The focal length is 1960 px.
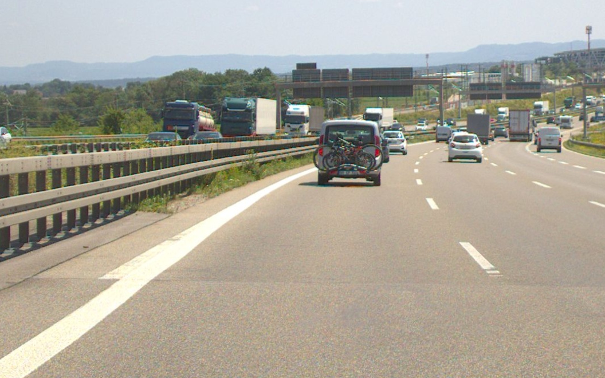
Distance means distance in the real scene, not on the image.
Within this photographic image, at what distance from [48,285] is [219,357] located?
5.83 metres

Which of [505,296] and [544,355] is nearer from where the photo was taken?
[544,355]

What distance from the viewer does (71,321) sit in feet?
50.3

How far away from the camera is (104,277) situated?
19.4m

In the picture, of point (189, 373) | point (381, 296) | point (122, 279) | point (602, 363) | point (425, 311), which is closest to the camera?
point (189, 373)

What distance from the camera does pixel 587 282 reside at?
20081 mm

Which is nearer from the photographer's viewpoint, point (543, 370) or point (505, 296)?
point (543, 370)

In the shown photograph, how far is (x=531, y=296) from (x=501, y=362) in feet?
16.7

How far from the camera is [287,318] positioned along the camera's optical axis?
15.7m

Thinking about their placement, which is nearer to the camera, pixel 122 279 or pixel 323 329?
pixel 323 329

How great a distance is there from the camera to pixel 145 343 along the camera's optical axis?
13871 millimetres

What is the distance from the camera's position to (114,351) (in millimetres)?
13472

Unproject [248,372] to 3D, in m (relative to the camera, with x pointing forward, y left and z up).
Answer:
(12.25, 0.34, -1.14)

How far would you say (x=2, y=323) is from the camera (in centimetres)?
1515

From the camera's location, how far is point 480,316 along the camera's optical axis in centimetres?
1614

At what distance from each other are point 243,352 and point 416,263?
904 centimetres

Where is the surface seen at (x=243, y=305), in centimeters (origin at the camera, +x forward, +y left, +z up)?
(1682, 50, -99)

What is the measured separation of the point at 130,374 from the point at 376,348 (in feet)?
6.90

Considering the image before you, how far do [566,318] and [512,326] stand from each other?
865 millimetres

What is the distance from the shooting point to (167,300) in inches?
684

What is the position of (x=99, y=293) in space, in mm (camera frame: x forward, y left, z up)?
(17859, 1840, -941)

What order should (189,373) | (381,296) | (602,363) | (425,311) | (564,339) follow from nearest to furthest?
(189,373) < (602,363) < (564,339) < (425,311) < (381,296)

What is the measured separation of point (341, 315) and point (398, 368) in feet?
12.4
